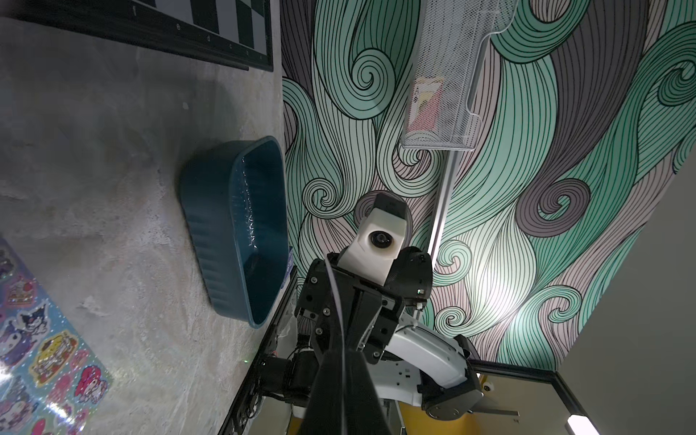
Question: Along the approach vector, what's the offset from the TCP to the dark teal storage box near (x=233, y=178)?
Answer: roughly 185 mm

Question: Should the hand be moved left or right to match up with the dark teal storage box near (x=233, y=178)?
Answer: left

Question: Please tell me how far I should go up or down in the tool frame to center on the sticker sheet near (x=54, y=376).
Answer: 74 mm down

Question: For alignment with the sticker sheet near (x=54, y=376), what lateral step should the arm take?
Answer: 197 mm to the left

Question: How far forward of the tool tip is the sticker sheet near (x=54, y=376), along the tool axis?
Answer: roughly 41 mm

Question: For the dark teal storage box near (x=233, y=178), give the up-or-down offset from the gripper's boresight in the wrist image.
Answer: 10 mm up

